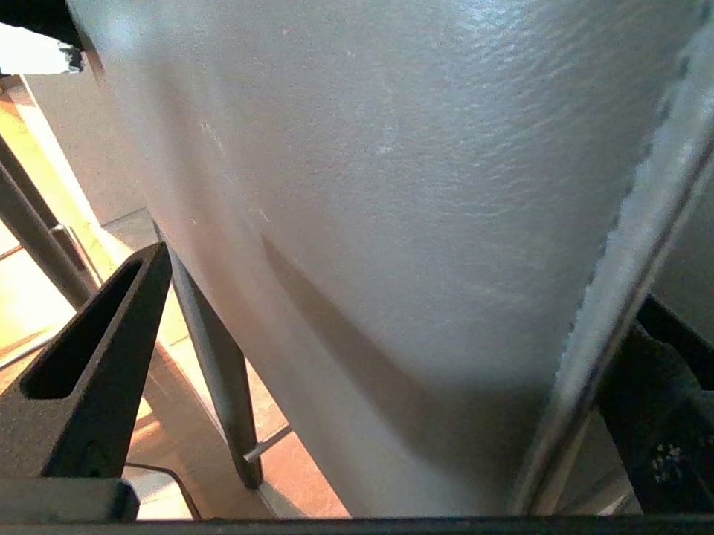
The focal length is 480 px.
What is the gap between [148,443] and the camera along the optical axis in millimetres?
799

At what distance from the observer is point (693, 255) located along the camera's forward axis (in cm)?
29.0

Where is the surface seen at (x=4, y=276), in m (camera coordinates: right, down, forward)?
(-0.869, 0.021, 1.112)

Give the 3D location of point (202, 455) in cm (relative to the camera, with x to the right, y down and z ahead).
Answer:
(-25.9, 31.6, 78.2)

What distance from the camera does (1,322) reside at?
100.4 cm

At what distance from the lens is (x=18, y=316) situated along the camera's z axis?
1017 millimetres

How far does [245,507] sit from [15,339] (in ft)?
2.120

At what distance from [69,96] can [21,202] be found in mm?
549

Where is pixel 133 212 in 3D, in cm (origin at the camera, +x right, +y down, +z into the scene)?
(-61.6, -15.1, 127.6)

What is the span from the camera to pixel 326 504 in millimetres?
727

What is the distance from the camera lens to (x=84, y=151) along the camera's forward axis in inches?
44.00

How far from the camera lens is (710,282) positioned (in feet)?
0.897

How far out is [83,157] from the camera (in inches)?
44.31

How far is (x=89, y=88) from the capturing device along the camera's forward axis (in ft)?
3.491

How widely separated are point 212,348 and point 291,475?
360 mm
